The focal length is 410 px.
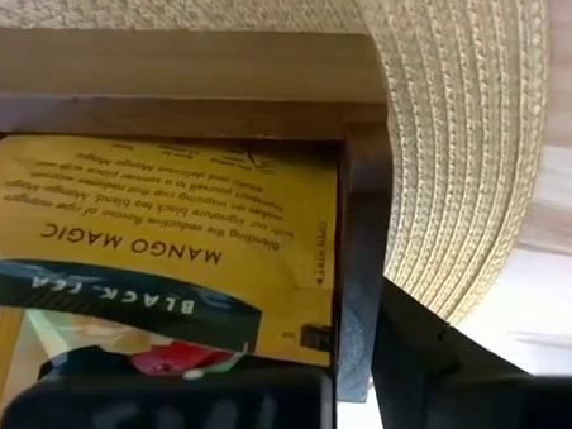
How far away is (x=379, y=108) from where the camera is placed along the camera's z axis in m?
0.068

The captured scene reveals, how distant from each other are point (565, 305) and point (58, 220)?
0.198m

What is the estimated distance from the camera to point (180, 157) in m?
0.078

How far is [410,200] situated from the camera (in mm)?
146

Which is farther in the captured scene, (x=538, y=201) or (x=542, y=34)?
(x=538, y=201)

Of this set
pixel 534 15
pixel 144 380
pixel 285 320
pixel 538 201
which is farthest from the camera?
pixel 538 201

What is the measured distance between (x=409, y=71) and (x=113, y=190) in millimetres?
91

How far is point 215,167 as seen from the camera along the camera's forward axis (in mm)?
77

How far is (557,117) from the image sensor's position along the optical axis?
0.406 feet

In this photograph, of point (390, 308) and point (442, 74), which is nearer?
point (390, 308)

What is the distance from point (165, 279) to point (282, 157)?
0.033 meters

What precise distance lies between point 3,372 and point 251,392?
0.051 meters

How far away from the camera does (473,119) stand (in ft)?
0.418

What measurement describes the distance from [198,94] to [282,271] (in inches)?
1.29

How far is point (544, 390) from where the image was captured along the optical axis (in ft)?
0.111

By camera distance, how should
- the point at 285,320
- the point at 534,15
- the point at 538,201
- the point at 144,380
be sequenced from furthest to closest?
the point at 538,201 > the point at 534,15 > the point at 285,320 > the point at 144,380

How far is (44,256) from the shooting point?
0.207ft

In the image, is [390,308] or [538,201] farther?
[538,201]

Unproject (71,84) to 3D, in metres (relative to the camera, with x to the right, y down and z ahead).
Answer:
(-0.037, -0.023, 0.074)

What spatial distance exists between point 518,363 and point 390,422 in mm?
165

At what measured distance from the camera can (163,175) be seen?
0.075m

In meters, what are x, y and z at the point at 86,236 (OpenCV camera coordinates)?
(-0.031, 0.003, 0.066)

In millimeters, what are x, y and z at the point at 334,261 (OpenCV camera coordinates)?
(8, 8, 70)
